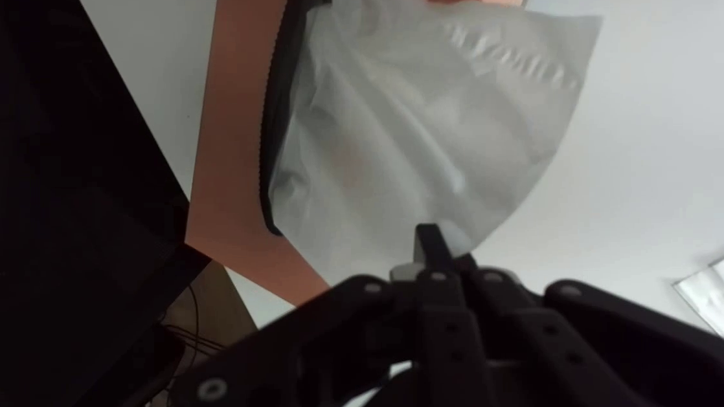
Would you say the protruding tissue located at (419,127) sits under 30 cm away from the camera?
Answer: Yes
Tell me how far into the scene the surface at (226,378) sits, measured from the camera. (in centimeters)
Answer: About 8.7 cm from the camera.
dist the protruding tissue located at (419,127) to the surface at (686,193)? (in centimeters)
Answer: roughly 19.6 cm
Of the surface at (451,68) and the surface at (236,39), which one is farther from the camera?
Answer: That's the surface at (236,39).
From where the camera sits, does the surface at (376,125) lie nearer than the surface at (686,193)?
Answer: Yes
For this image, determine the depth of the surface at (571,369). (in centimeters)
Answer: Roughly 8.6 cm from the viewpoint.
How far back from the lens is the surface at (407,74)? (in centimeters)
Answer: About 16.3 cm from the camera.
